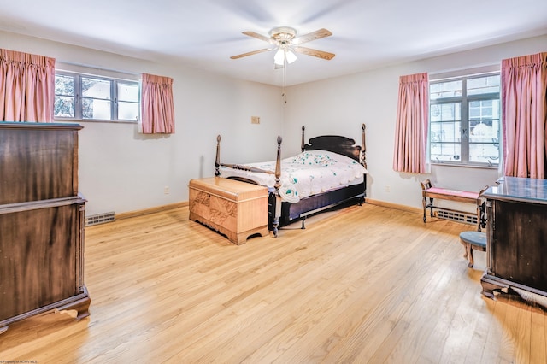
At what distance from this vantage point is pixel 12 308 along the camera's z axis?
155cm

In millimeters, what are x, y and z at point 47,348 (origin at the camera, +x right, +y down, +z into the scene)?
(-1243, 914, 1507)

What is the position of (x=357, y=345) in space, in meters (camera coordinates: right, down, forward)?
(0.48, 0.93, 1.55)

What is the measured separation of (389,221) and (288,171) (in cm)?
164

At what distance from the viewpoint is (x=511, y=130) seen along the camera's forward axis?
3422 mm

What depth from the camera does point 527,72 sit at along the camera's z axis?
329cm

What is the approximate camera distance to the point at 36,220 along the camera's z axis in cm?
157

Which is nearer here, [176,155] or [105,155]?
[105,155]

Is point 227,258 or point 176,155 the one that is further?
point 176,155

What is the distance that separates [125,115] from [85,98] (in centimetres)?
52

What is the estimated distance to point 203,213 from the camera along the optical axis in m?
3.68

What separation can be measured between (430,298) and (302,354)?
115 cm

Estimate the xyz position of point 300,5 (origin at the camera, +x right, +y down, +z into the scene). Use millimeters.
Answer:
(251, -1643, 2551)

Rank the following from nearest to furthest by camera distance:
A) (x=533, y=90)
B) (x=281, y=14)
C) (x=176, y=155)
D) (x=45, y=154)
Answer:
(x=45, y=154), (x=281, y=14), (x=533, y=90), (x=176, y=155)

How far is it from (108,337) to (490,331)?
2.28 meters

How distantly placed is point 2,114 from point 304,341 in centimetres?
386

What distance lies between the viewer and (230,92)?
528cm

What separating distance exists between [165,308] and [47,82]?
10.4ft

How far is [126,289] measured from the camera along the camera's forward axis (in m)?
2.15

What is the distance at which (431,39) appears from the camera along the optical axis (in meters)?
3.40

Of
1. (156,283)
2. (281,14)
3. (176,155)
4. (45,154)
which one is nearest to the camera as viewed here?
(45,154)

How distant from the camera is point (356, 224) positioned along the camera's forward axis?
3.87 metres

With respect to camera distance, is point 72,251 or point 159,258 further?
point 159,258
